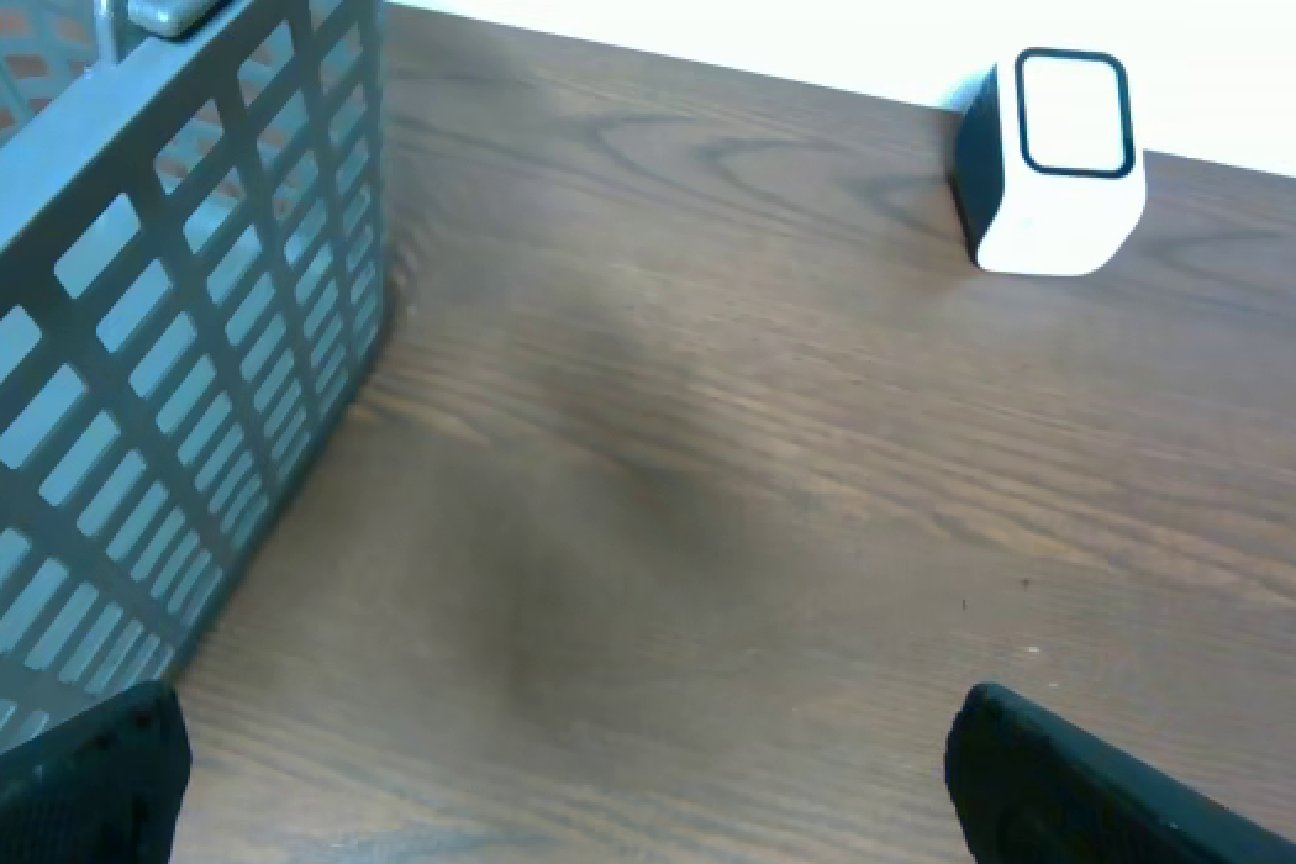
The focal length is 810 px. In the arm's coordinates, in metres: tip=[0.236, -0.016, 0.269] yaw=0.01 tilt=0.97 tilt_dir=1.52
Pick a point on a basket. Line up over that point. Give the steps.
Basket: pixel (80, 373)
Going straight down, the gripper lands at: (497, 845)
Offset right in the picture ≈ -0.111 m
Offset up in the picture ≈ 0.091 m
Picture right, in the arm's axes = (cos(yaw), sin(yaw)) = (cos(0.01), sin(0.01)) = (1.000, 0.010)
Picture up, in the arm's axes = (-sin(yaw), cos(yaw)) = (-0.010, 1.000)
Move = offset right × picture right + offset up × picture up = -0.111 × (1.000, 0.010) + 0.091 × (-0.010, 1.000) = (-0.112, 0.090) m
Goal = tip + move = (0.236, -0.016) + (-0.112, 0.090) = (0.124, 0.074) m
Distance to move = √((-0.112)² + 0.090²) = 0.144 m
Lined up before the move (within 0.02 m)? 0.144 ≥ 0.02, so no
